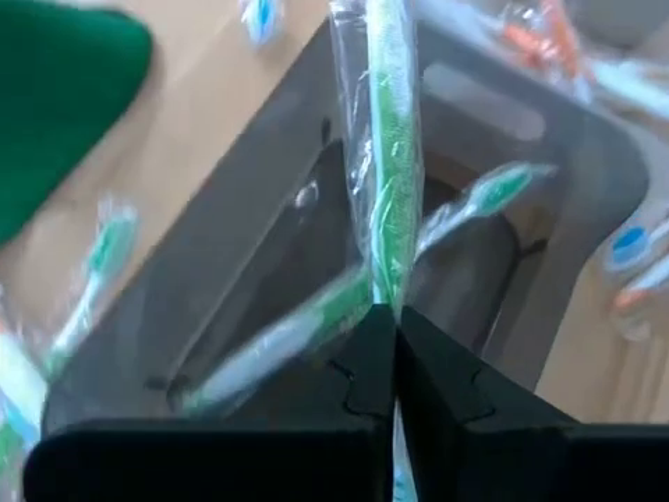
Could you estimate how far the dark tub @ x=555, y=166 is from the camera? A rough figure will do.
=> 20cm
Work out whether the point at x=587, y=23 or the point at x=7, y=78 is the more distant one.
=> the point at x=587, y=23
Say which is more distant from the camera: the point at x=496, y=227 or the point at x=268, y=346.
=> the point at x=496, y=227
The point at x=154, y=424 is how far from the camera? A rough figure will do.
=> 4cm
